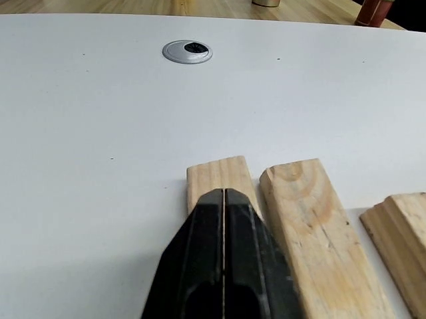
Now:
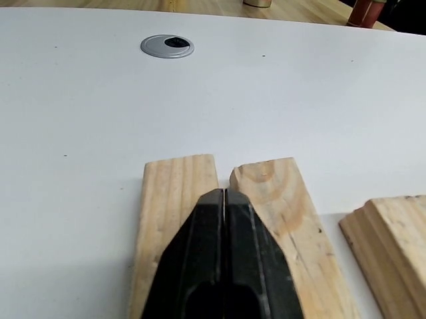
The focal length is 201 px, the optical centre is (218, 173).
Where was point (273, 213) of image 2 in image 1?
[305, 208]
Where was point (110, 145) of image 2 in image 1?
[149, 149]
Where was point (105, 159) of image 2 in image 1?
[147, 162]
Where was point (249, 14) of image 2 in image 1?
[259, 15]
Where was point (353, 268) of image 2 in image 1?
[374, 256]
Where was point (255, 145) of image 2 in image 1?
[279, 146]
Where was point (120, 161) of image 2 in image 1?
[161, 163]
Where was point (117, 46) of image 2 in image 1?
[141, 52]
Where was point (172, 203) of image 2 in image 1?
hidden
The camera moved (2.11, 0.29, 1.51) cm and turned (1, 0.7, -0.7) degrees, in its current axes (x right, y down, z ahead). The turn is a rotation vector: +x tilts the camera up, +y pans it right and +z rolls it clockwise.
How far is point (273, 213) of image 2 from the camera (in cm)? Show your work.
Same point in image 1: (305, 208)
Lens distortion: small
With the camera's turn undone = (305, 208) rotated by (-1, -0.7, 0.7) degrees = (302, 212)
Parallax in x = 302 − 273 = 29 px
Pixels from centre = 302 − 218 = 84 px
Depth = (focal length × move right − pixels from centre × move ahead) / parallax = (201 × 2.11 − 84 × 1.51) / 29 = (424.11 − 126.84) / 29 = 297.27 / 29 = 10.3 cm
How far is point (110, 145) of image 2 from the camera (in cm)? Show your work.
Same point in image 1: (149, 149)
Lens distortion: small
With the camera's turn undone = (149, 149) rotated by (-1, -0.7, 0.7) degrees = (147, 152)
Parallax in x = 147 − 110 = 37 px
Pixels from centre = 147 − 218 = -71 px
Depth = (focal length × move right − pixels from centre × move ahead) / parallax = (201 × 2.11 − (-71) × 1.51) / 37 = (424.11 − (-107.21)) / 37 = 531.32 / 37 = 14.4 cm
